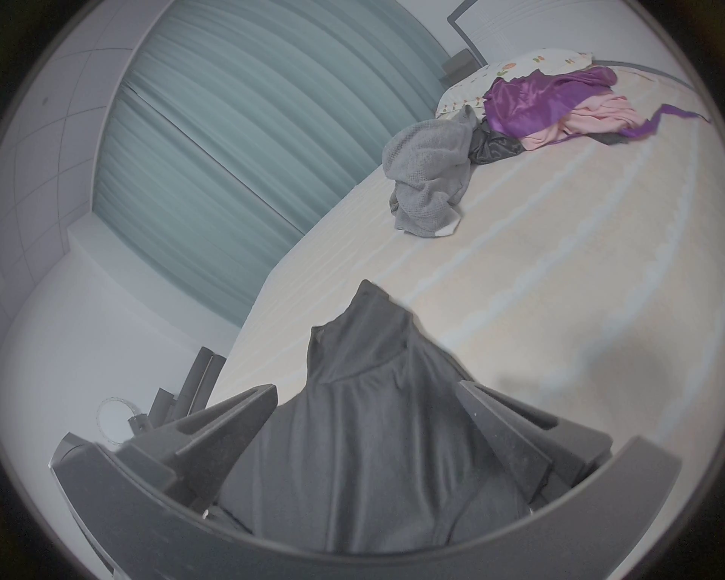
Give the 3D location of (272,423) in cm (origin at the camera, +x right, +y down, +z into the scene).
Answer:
(-14.6, 21.4, 26.0)

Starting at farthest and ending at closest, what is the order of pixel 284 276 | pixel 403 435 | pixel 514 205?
pixel 284 276 > pixel 514 205 > pixel 403 435

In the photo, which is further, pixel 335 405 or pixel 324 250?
pixel 324 250

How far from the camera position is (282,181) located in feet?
4.172

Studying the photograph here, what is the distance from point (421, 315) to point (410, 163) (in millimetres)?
225

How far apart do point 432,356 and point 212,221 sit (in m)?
1.960

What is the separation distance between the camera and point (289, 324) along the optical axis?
0.458 m

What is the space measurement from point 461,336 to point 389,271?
158mm

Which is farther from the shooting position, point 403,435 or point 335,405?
point 335,405

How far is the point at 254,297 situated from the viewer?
6.392ft

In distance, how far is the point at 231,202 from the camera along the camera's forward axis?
4.327 ft

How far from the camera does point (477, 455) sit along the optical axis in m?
0.091

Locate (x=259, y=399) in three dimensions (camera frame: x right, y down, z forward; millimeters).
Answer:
(-46, 49, 75)

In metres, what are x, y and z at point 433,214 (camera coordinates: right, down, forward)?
(0.089, -0.095, 0.233)

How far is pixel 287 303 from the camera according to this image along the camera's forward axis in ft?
1.884

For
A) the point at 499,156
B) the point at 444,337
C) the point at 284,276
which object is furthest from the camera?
the point at 284,276

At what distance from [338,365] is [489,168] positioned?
389 millimetres

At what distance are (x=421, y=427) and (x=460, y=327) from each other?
0.298ft

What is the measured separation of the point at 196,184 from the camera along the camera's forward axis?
3.845ft

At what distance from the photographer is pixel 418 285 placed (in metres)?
0.234

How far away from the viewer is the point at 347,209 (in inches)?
31.52

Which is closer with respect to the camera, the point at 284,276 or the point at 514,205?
the point at 514,205

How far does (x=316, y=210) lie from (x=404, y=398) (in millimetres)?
1504
